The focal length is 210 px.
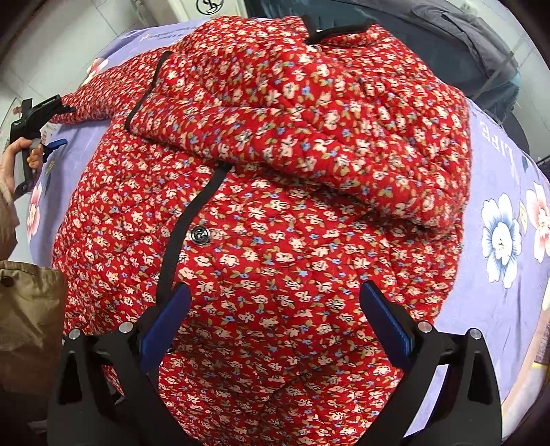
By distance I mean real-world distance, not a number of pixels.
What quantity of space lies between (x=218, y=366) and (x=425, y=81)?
0.361 metres

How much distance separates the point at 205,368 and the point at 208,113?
9.85 inches

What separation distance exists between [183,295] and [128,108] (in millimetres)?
286

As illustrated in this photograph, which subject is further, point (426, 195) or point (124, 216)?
point (124, 216)

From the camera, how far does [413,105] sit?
5.67 inches

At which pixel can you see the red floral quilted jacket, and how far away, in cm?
(268, 213), 18.3 cm

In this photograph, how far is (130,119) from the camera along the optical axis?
0.192 metres

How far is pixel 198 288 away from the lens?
6.41 inches

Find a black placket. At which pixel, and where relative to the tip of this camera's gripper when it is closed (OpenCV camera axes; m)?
[176, 241], offset (-0.086, -0.024, 0.038)

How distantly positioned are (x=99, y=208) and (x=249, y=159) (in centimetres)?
18.2

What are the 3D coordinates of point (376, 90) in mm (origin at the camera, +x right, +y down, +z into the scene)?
(102, -136, 158)

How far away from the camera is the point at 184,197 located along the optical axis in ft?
0.611

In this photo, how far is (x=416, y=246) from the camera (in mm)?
162

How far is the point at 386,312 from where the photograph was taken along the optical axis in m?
0.080

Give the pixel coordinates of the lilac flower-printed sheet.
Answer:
[498,292]

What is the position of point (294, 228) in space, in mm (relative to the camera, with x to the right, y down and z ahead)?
(17, 2, 179)

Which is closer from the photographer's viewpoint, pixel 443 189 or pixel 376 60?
pixel 443 189

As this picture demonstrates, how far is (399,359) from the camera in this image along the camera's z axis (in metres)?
0.061

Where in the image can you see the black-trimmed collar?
(339, 30)

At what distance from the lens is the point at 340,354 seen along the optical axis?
15.1 centimetres
